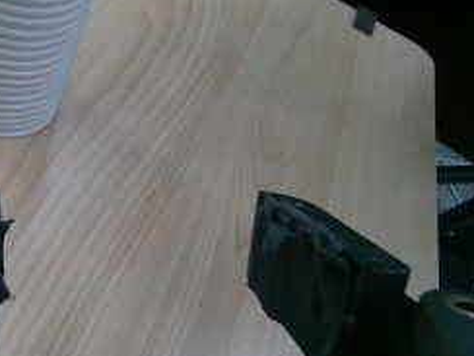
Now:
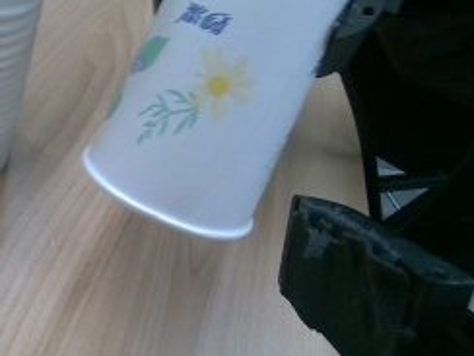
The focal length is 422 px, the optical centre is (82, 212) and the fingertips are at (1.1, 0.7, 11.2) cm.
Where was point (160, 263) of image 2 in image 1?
[205, 233]
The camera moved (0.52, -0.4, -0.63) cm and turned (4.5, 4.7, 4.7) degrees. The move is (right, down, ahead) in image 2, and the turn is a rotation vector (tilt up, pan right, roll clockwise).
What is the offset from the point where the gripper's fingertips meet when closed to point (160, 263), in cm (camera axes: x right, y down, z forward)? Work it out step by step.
Same point in image 1: (205, 233)
Lens distortion: small
Without the rotation = (205, 233) rotated by (-4.5, -4.7, -4.7) degrees = (172, 257)
Disparity in x = 172 − 160 = 12 px
Pixels from centre = 172 − 82 = 90 px
Depth = (focal length × move right − pixels from centre × move ahead) ÷ disparity = (422 × 0.52 − 90 × (-0.63)) ÷ 12 = (219.44 − (-56.7)) ÷ 12 = 276.14 ÷ 12 = 23.0 cm
Right of the camera = (x − centre x) × depth ÷ focal length = (160 − 82) × 23.0 ÷ 422 = 4.3 cm
Down from the camera = (y − centre y) × depth ÷ focal length = (263 − 212) × 23.0 ÷ 422 = 2.8 cm
Offset = (right, down, depth) − fingertips = (4.3, 2.8, 23.0) − (1.1, 0.7, 11.2) = (3.2, 2.1, 11.8) cm
Would closing now pinch that exact spot? no
